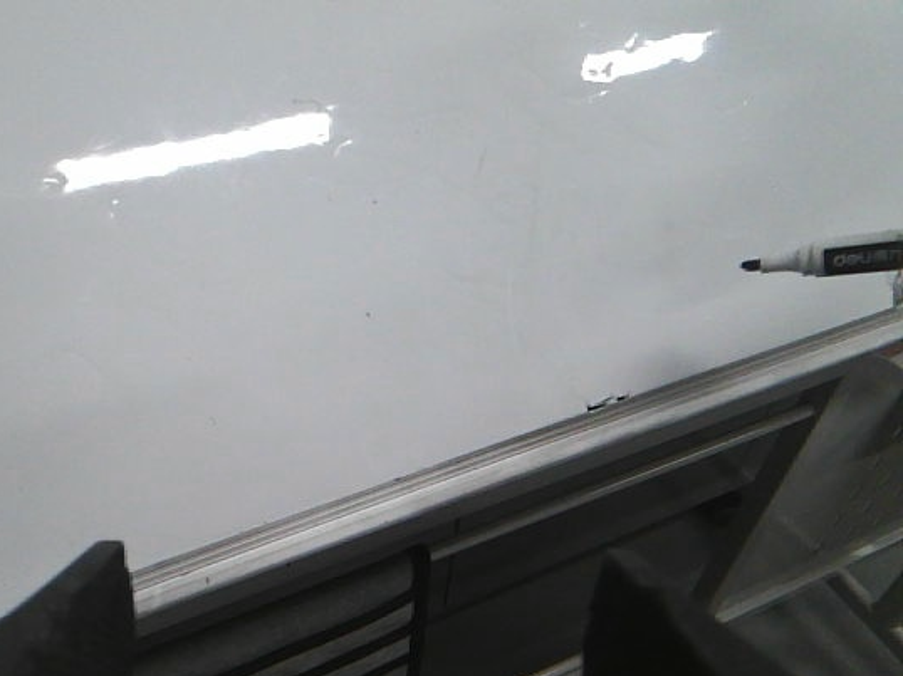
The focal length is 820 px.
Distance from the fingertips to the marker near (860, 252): 0.28 meters.
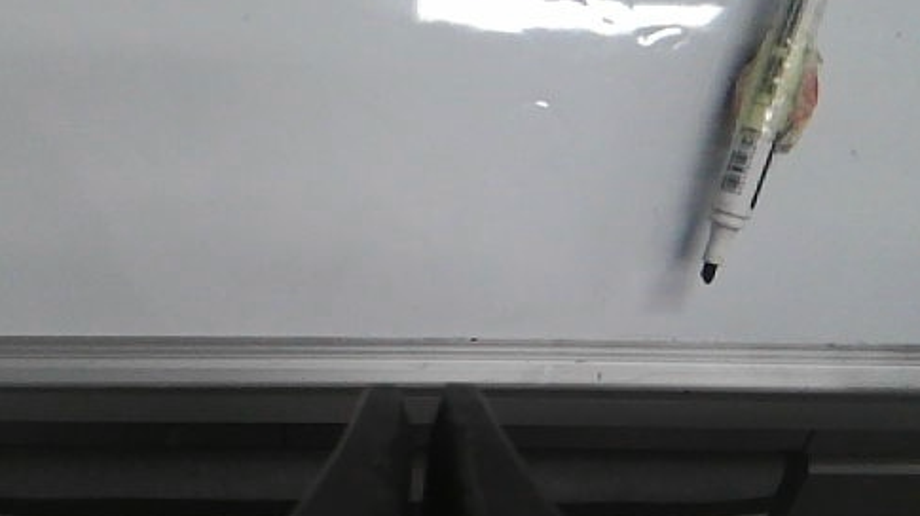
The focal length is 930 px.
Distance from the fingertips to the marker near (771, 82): 0.24 meters.
